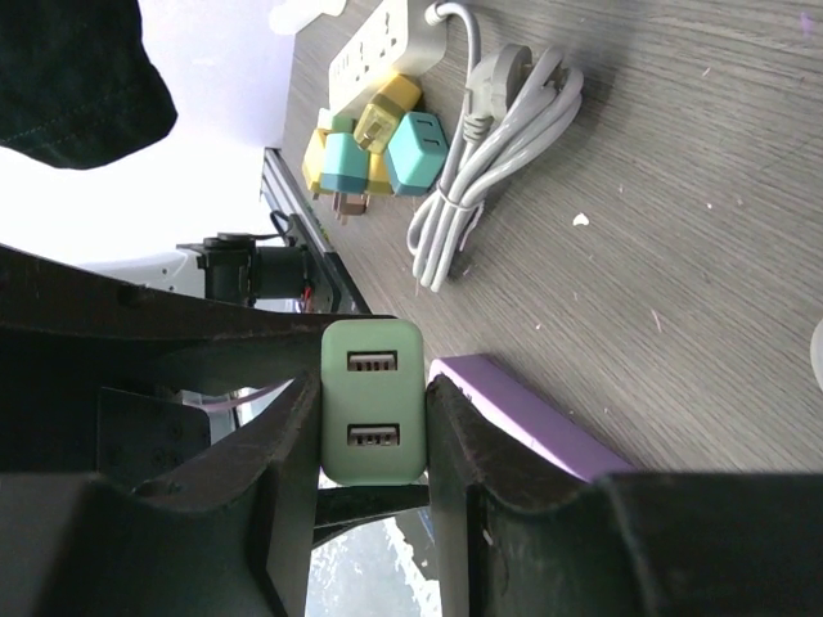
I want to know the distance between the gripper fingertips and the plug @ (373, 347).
Around 1.7 centimeters to the plug @ (373, 347).
